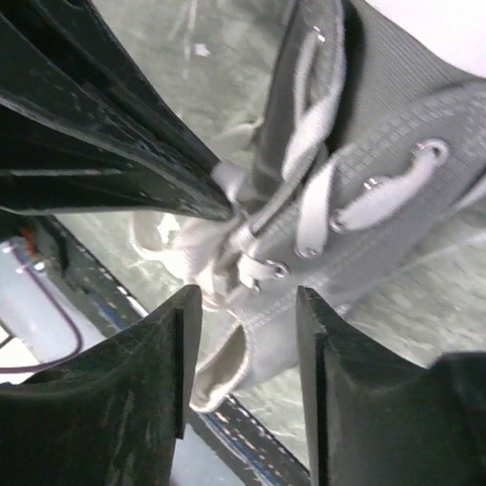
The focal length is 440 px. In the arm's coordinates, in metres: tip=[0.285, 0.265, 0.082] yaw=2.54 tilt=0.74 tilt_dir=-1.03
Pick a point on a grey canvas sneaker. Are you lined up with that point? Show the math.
Grey canvas sneaker: pixel (428, 93)
Where the gripper would land if lowered straight down: (266, 282)
Gap right in the image ≈ 0.038 m
Gap up in the image ≈ 0.070 m
Image right, in the arm's axes = (cos(yaw), sin(yaw)) = (cos(2.54), sin(2.54)) = (-0.824, 0.566)
Image up, in the arm's axes = (-sin(yaw), cos(yaw)) = (-0.566, -0.824)
Move = gap right × image right + gap up × image up = 0.038 × (-0.824, 0.566) + 0.070 × (-0.566, -0.824) = (-0.071, -0.036) m
Goal = tip + move = (0.285, 0.265) + (-0.071, -0.036) = (0.214, 0.229) m
Length of the move = √((-0.071)² + (-0.036)²) = 0.080 m
Lined up (within 0.02 m)? 0.080 ≥ 0.02, so no
